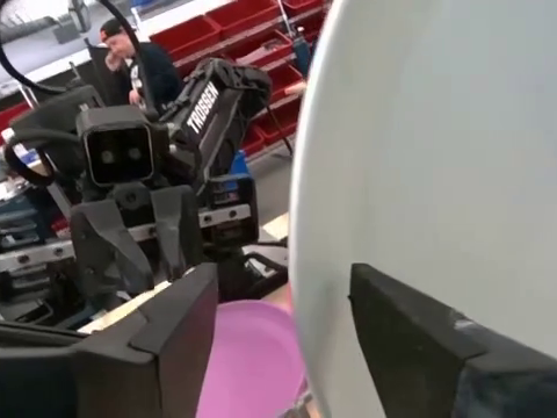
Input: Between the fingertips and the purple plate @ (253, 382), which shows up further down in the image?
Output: the purple plate @ (253, 382)
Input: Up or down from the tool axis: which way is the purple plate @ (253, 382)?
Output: down
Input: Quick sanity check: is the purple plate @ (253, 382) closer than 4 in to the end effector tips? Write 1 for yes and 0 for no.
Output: 0
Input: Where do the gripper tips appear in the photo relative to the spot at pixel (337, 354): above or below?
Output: above
